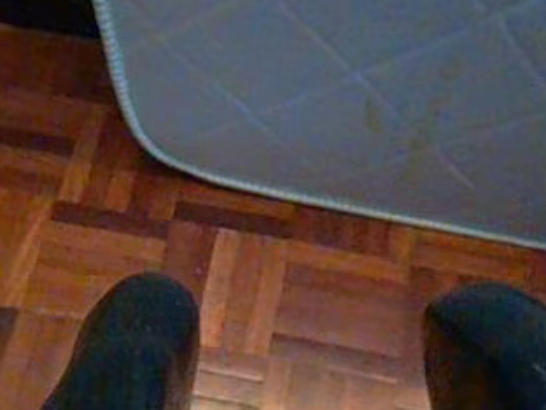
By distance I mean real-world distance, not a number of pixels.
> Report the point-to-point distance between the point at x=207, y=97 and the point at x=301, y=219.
roughly 17.8 cm
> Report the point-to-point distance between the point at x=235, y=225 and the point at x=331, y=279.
roughly 11.1 cm
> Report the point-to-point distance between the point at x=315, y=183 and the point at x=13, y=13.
roughly 39.8 cm
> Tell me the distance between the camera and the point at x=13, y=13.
About 79.9 cm.
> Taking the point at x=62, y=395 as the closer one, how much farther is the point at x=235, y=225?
Roughly 64.2 cm farther from the camera.
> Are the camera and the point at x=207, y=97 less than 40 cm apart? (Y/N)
N
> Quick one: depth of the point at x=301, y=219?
The depth is 71.8 cm.
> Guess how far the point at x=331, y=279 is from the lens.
69.0 cm.
